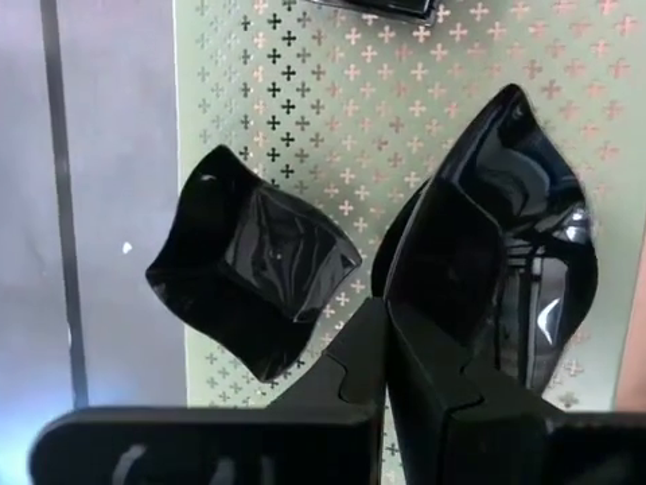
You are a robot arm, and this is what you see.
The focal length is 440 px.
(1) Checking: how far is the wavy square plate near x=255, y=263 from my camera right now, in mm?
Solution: roughly 211 mm
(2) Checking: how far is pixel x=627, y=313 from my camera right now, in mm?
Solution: roughly 173 mm
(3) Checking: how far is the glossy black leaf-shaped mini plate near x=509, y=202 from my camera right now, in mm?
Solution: roughly 158 mm
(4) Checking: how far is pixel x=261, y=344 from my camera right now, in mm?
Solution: roughly 210 mm
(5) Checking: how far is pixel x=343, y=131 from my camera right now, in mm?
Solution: roughly 209 mm
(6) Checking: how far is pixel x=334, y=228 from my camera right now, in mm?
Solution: roughly 201 mm
